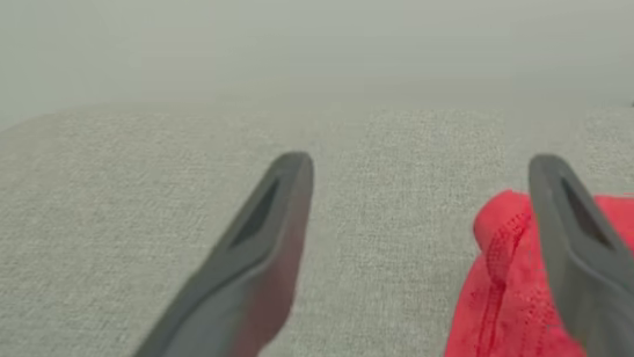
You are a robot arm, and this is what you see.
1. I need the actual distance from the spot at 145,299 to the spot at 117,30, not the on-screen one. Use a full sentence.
The spot at 117,30 lies at a distance from the spot at 145,299 of about 24.1 in.
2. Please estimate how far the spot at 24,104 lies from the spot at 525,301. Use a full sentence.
Taking depth into account, the spot at 24,104 and the spot at 525,301 are 35.0 in apart.
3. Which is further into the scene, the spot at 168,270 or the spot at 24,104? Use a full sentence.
Between the spot at 24,104 and the spot at 168,270, the one that lies farther from the camera is the spot at 24,104.
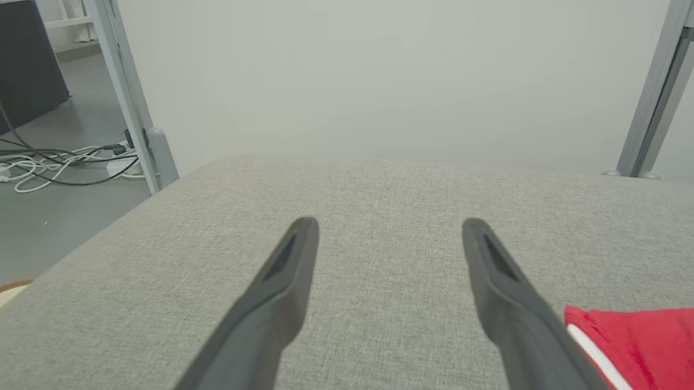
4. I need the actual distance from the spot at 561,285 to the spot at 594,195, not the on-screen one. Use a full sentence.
The spot at 594,195 lies at a distance from the spot at 561,285 of about 6.0 in.
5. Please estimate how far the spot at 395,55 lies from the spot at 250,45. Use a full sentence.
Taking depth into account, the spot at 395,55 and the spot at 250,45 are 11.1 in apart.
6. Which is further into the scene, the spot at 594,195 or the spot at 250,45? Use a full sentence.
Between the spot at 250,45 and the spot at 594,195, the one that lies farther from the camera is the spot at 250,45.
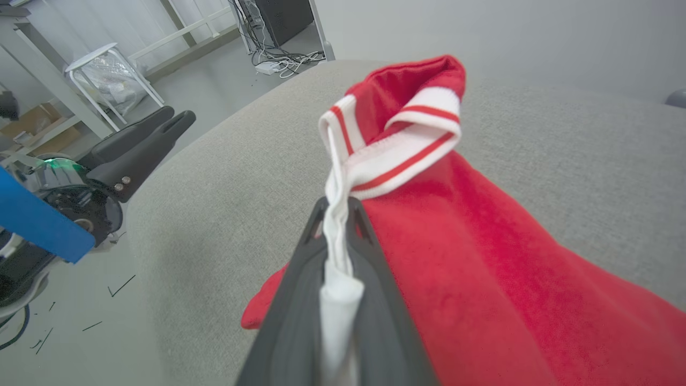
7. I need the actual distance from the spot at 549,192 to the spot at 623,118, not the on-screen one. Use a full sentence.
The spot at 623,118 lies at a distance from the spot at 549,192 of about 5.5 in.
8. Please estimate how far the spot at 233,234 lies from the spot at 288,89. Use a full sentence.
Taking depth into account, the spot at 233,234 and the spot at 288,89 are 12.0 in apart.
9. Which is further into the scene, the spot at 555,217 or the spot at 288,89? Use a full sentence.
Between the spot at 288,89 and the spot at 555,217, the one that lies farther from the camera is the spot at 288,89.
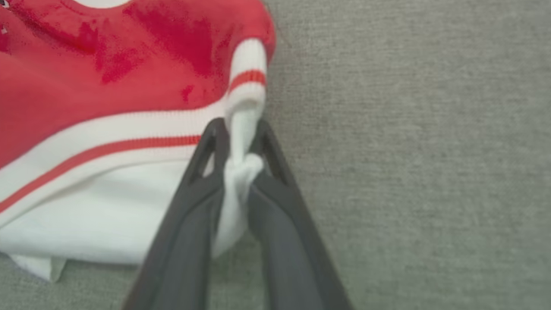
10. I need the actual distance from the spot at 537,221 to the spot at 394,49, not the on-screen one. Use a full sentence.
The spot at 394,49 lies at a distance from the spot at 537,221 of about 2.9 in.
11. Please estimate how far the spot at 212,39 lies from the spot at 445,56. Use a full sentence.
Taking depth into account, the spot at 212,39 and the spot at 445,56 are 3.4 in apart.
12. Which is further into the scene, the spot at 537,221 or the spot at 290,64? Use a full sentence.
Between the spot at 290,64 and the spot at 537,221, the one that lies farther from the camera is the spot at 290,64.
